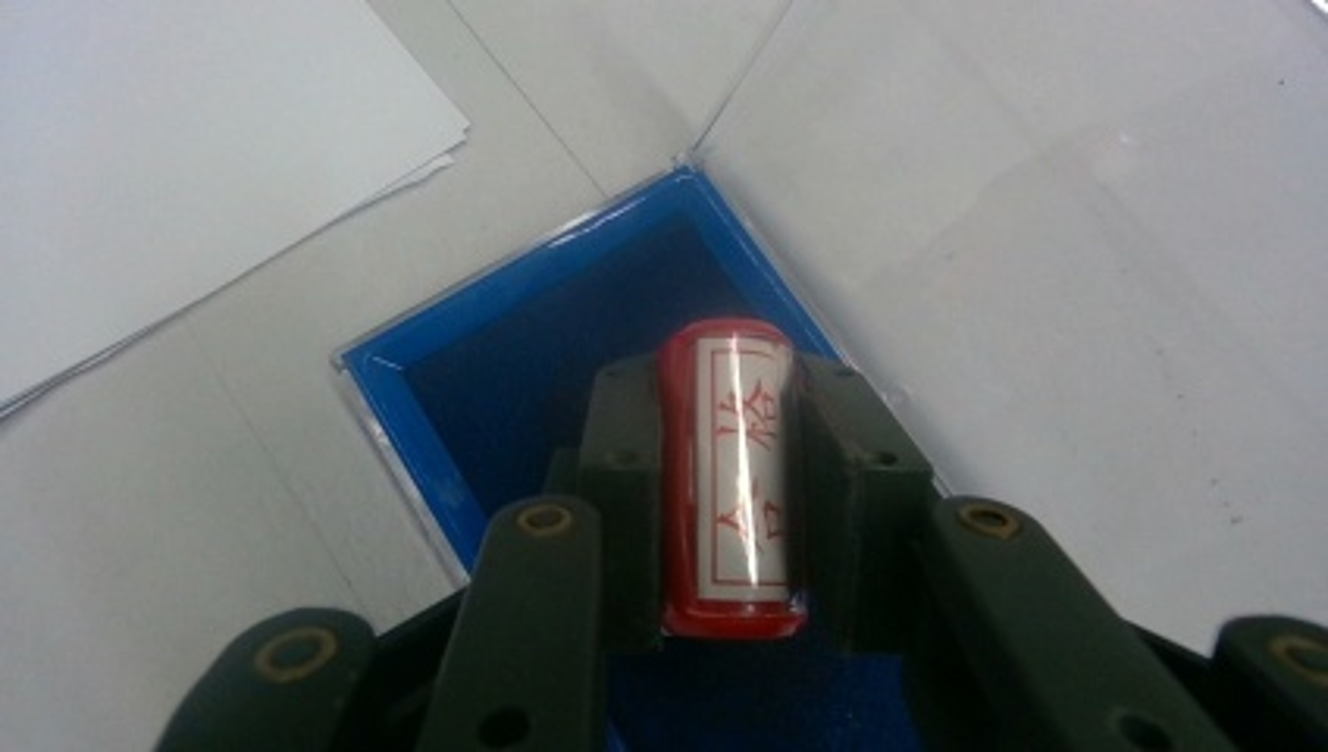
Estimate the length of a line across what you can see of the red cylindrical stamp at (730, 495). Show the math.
Actual span ≈ 4.2 cm
Edge pixels: (727, 320), (734, 636)
Span in the image = √((734 - 727)² + (636 - 320)²) = 316 px
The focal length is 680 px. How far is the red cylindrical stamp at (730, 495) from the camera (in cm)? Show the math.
Depth = focal length · actual span / span in the image = 680 · 4.2 / 316 = 9.0 cm
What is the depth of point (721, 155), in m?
0.167
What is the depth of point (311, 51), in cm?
16.3
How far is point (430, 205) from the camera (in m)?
0.156
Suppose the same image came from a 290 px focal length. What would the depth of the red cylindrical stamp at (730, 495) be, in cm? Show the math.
Depth = focal length · actual span / span in the image = 290 · 4.2 / 316 = 3.9 cm
